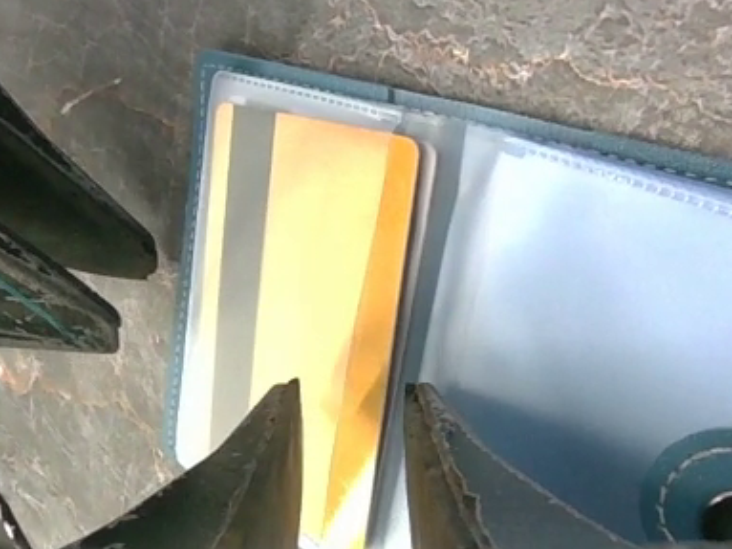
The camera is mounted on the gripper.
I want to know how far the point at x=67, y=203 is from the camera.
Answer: 19.8 cm
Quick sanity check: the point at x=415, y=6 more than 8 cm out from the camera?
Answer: Yes
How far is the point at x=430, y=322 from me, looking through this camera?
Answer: 15.3 cm
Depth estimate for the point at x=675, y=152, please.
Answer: 12.5 cm
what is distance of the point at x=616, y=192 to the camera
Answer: 12.7 cm
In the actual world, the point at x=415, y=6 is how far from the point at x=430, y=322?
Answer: 5.9 cm
